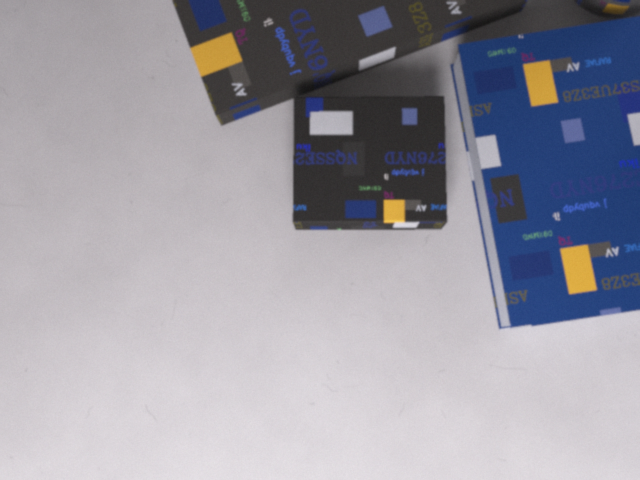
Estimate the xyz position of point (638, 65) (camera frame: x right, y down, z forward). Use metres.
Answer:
(0.187, -0.103, 0.425)

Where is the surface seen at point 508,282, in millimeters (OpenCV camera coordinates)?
(107, 24, 410)

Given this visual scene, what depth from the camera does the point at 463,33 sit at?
464mm

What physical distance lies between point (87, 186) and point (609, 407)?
34.7 centimetres

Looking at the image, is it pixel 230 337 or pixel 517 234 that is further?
pixel 230 337

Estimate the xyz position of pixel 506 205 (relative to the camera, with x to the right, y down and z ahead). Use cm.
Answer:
(10.7, -2.0, 41.6)

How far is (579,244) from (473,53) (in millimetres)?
128

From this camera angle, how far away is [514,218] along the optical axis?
41.5cm

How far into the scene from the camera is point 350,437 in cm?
43.1

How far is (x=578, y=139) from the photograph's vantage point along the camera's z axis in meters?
0.420

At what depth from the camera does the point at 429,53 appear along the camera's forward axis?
0.464 metres

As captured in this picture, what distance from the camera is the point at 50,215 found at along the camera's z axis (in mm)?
456

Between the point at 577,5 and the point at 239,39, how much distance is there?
0.218 metres

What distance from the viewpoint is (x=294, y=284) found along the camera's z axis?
1.460 ft

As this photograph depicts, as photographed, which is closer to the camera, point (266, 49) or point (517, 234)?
point (517, 234)

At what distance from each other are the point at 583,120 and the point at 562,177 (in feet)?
0.120

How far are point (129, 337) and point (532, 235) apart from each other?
0.813 ft

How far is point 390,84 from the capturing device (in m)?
0.462

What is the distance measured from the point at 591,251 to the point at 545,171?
0.172 ft

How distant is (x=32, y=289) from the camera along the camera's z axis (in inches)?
17.71
